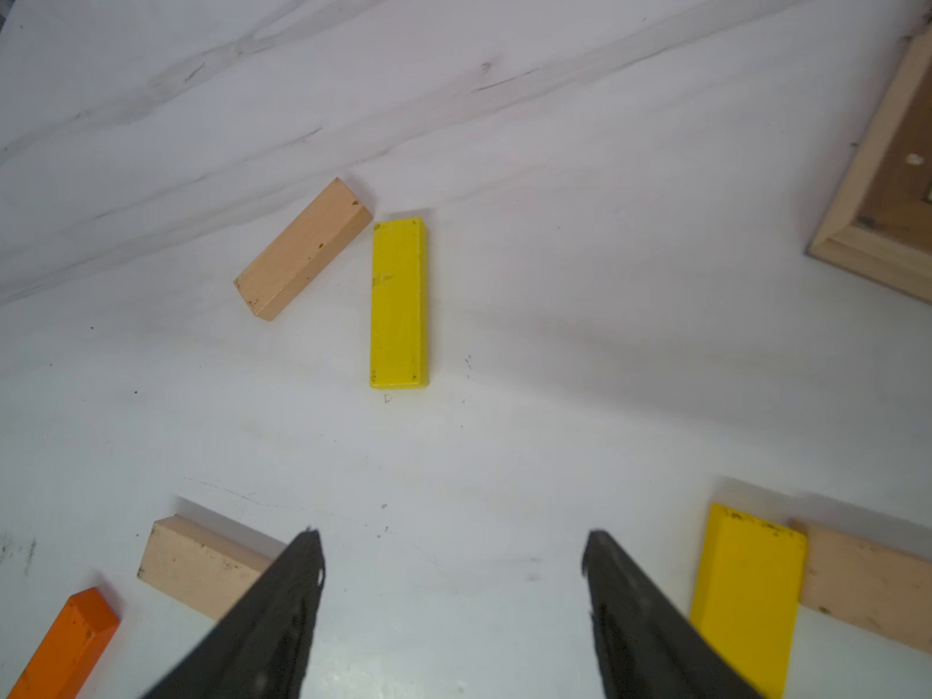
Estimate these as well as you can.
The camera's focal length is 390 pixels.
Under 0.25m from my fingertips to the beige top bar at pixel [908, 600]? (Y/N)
Y

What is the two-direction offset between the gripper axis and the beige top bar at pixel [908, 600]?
0.166m to the right, 0.057m down

